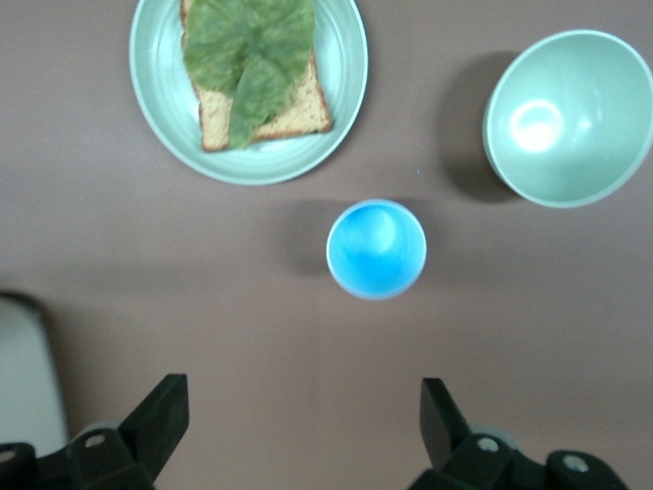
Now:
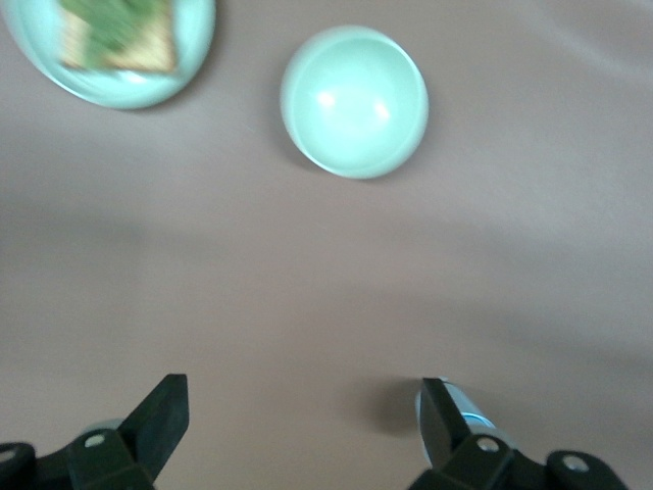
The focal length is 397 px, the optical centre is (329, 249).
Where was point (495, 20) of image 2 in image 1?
out of view
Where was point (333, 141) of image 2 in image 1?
[525, 165]
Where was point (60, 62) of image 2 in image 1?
[202, 148]
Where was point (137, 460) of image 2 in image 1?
on the gripper
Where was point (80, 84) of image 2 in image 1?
[225, 166]
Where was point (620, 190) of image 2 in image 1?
out of view
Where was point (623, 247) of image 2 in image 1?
out of view
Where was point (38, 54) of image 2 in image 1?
[178, 145]
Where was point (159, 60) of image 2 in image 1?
[314, 118]
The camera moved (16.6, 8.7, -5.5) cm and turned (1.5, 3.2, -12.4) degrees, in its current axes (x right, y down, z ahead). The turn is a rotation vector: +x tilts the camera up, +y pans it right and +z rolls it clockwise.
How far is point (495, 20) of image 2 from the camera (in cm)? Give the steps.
Same point in image 1: out of view, so can't triangulate
Depth ≈ 41.9 cm
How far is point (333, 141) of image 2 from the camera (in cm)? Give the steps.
Same point in image 1: (525, 165)
Lens distortion: small
With the camera's turn undone = (525, 165) rotated by (-1.5, -3.2, 12.4) degrees = (509, 218)
Shift in x = 509 − 333 = 176 px
Pixels from centre = 509 − 329 = 180 px
Depth = (focal length × move right − pixels from centre × move ahead) / shift = (397 × 16.6 − 180 × (-5.5)) / 176 = (6590.2 − (-990)) / 176 = 7580.2 / 176 = 43.1 cm
